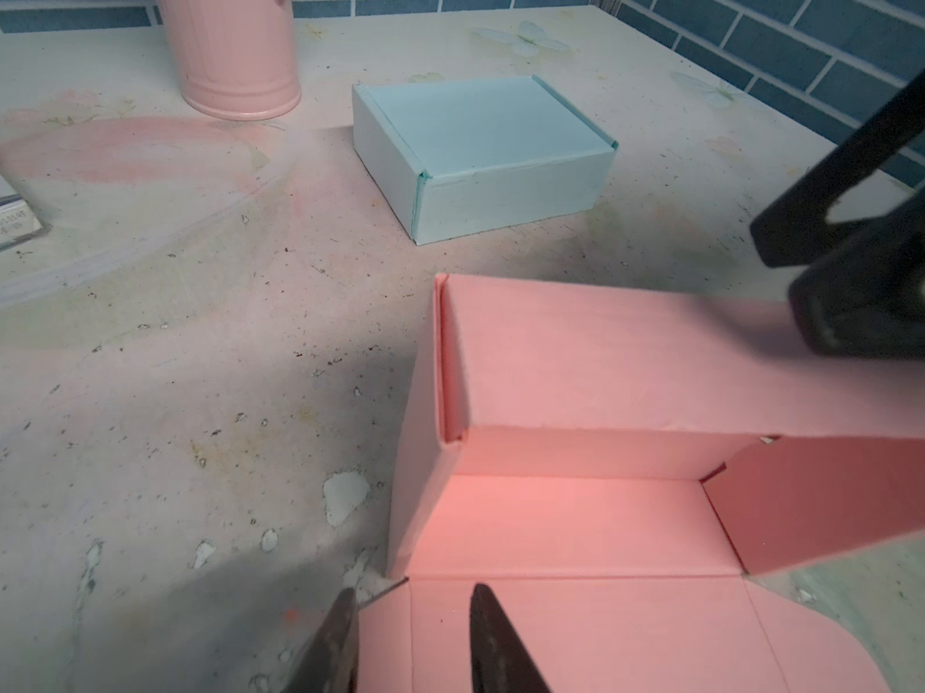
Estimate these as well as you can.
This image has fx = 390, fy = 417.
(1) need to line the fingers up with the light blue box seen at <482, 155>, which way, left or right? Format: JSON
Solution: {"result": "right"}
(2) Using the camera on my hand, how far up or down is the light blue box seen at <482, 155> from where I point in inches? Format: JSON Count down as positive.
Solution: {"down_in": -3.8}
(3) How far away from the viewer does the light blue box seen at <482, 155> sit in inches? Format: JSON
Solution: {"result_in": 9.3}
